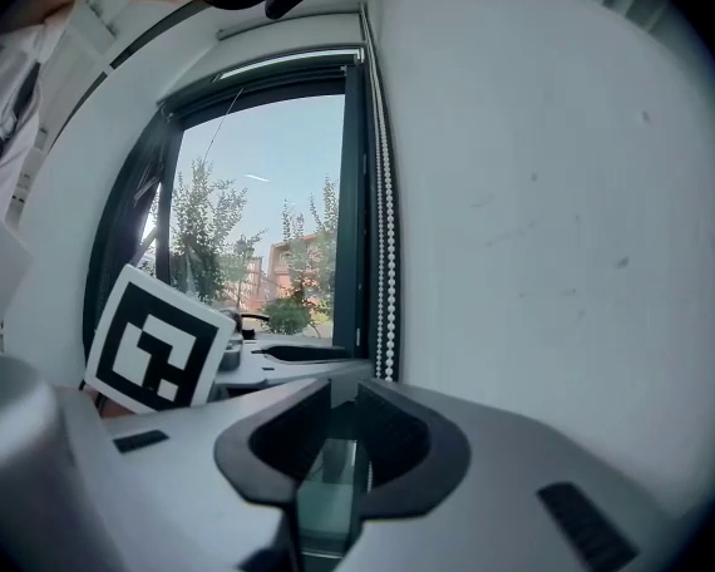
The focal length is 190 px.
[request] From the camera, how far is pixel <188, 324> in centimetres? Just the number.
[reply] 7
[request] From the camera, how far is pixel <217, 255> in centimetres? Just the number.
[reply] 48
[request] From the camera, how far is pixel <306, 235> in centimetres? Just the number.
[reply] 48
